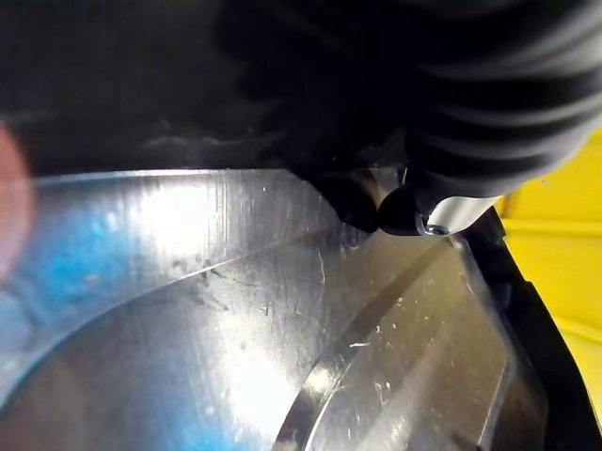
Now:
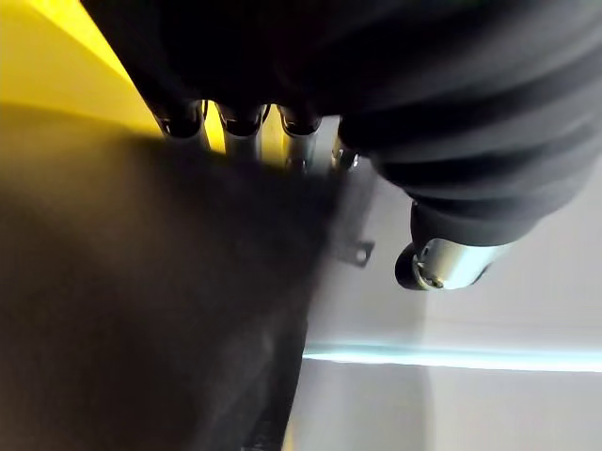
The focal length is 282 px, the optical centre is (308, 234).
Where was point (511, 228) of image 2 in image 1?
moved
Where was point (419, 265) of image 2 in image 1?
on the gripper
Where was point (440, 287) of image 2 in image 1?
on the gripper
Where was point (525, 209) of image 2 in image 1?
moved
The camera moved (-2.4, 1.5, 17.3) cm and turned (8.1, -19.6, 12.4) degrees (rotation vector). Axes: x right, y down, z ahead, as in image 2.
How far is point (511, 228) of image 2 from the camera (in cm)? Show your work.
In image 1: it moved, so can't triangulate
Depth by eye ≈ 6.2 cm
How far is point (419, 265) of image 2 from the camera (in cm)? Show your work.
In image 1: it moves with the camera, so can't triangulate
Depth by eye ≈ 8.9 cm
